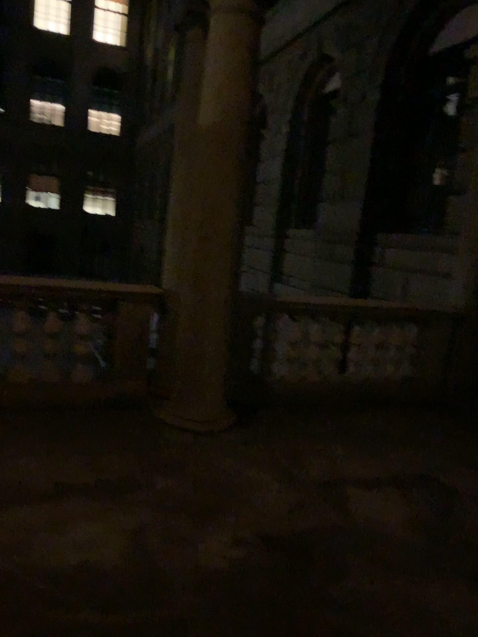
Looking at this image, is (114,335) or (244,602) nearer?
(244,602)

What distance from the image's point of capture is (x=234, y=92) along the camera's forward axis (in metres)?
3.46

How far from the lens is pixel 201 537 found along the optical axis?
2617 millimetres

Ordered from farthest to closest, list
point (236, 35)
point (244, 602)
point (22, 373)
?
point (22, 373) > point (236, 35) > point (244, 602)

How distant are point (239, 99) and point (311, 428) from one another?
8.35ft

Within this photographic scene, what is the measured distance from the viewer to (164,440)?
12.4ft

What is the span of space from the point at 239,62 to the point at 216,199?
89 cm

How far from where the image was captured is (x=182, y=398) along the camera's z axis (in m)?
3.83

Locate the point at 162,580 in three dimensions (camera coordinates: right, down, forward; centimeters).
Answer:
(-33, 116, 227)

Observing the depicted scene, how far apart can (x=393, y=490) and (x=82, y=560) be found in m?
1.95

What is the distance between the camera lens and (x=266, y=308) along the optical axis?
15.0 feet

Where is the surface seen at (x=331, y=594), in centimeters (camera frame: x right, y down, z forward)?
(40, 123, 229)

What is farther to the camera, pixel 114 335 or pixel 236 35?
pixel 114 335

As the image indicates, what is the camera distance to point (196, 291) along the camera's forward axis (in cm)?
367

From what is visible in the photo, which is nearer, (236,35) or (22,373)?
(236,35)

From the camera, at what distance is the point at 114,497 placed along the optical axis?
9.51 feet

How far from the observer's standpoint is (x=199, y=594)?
220 cm

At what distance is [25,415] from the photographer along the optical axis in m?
3.89

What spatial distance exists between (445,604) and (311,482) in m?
1.13

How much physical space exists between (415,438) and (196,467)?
1.96 m

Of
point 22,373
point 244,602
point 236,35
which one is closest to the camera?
point 244,602

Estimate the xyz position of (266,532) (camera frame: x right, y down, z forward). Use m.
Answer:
(0.15, 1.14, 2.72)

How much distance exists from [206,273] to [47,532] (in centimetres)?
185
